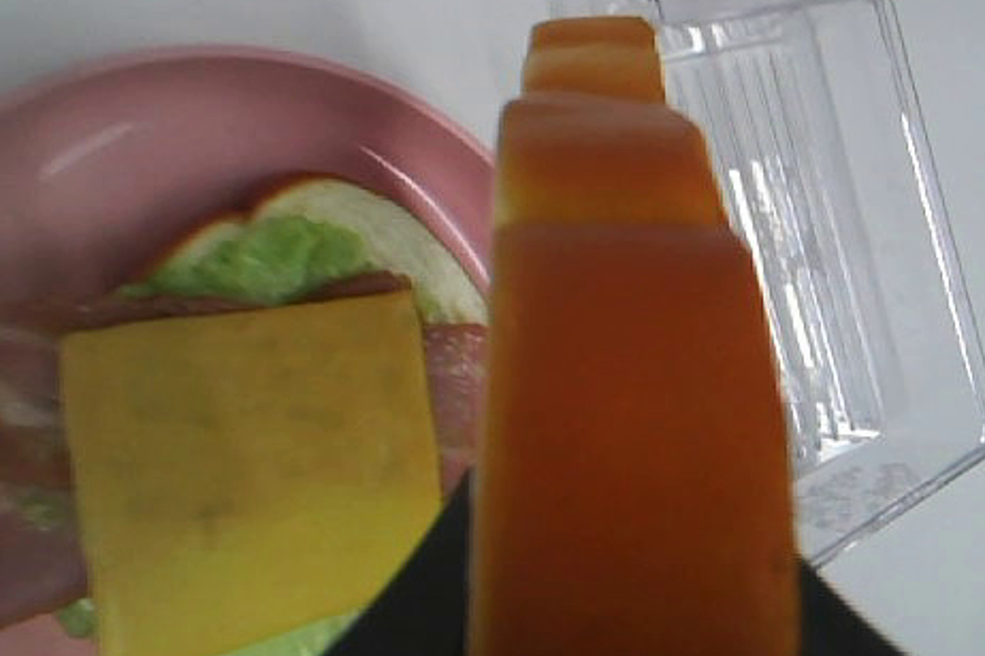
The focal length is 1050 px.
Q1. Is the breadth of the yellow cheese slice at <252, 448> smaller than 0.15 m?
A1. Yes.

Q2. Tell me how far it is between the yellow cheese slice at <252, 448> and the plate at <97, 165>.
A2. ~0.08 m.

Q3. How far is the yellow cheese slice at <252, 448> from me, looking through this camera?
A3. ~0.25 m.

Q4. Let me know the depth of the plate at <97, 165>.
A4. ~0.27 m.

